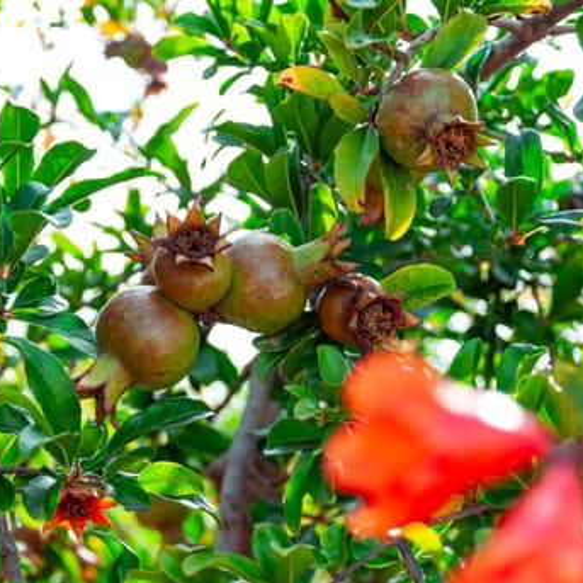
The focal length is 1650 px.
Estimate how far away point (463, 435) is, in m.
0.43
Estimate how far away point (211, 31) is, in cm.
96.7
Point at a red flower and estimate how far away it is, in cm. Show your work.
Pixel: (422, 442)
Edge pixels: (325, 456), (539, 424)
Size in the image = √((539 - 325)² + (456 - 424)²) = 216 px
True size ≈ 5.8 cm
Distance = focal length × true size / size in the image = 1650 × 5.8 / 216 = 44.3 cm
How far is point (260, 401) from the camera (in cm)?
109.9
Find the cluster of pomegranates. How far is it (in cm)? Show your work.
Pixel: (226, 296)
Edge pixels: (97, 327), (373, 279)
Size in the image = √((373 - 97)² + (327 - 279)²) = 280 px
True size ≈ 12.7 cm
Distance = focal length × true size / size in the image = 1650 × 12.7 / 280 = 74.8 cm
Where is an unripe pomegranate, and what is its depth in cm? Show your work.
Pixel: (277, 279)
Edge pixels: (216, 313), (347, 242)
Size in the image = √((347 - 216)² + (313 - 242)²) = 149 px
True size ≈ 6.8 cm
Distance = focal length × true size / size in the image = 1650 × 6.8 / 149 = 75.3 cm
